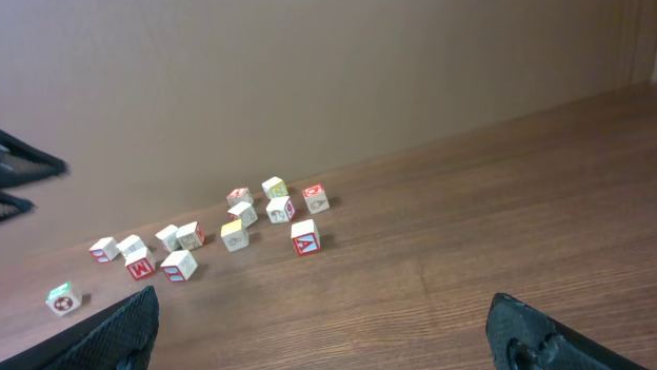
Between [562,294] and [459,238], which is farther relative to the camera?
[459,238]

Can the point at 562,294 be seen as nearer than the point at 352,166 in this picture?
Yes

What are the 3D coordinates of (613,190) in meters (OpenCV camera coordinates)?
(0.310, 0.006, 0.373)

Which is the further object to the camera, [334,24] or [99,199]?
[99,199]

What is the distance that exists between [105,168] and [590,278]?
2.366 feet

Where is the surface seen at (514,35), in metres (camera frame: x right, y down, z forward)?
(0.296, -0.238, 0.544)

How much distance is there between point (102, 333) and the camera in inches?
2.79

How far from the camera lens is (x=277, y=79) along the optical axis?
0.562 m

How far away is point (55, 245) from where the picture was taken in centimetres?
68.9

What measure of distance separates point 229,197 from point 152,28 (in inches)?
11.44

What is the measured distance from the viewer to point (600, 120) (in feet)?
1.675

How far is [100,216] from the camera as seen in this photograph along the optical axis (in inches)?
26.11

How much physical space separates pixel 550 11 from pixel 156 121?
66.5cm

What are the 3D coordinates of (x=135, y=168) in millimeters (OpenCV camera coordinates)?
(-357, -31, 622)

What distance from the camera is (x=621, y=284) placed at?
27.5cm

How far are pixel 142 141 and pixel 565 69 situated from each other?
73.7 cm

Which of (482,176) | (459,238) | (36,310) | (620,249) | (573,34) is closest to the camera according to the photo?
(620,249)

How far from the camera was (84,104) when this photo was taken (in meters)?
0.567

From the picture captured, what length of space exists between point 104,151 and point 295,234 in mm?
423

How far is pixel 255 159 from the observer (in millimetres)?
623

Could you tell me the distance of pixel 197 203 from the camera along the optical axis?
0.658 meters

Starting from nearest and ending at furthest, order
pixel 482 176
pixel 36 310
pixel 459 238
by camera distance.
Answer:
1. pixel 459 238
2. pixel 482 176
3. pixel 36 310

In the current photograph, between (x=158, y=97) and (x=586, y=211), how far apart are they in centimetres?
61.9
